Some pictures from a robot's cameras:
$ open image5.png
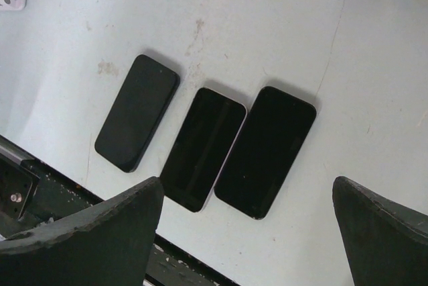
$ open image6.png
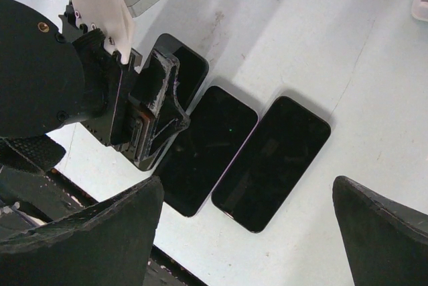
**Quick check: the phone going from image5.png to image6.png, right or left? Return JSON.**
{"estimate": "right"}

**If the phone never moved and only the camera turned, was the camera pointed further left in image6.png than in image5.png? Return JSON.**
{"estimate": "yes"}

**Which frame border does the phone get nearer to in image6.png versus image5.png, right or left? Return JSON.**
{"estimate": "right"}

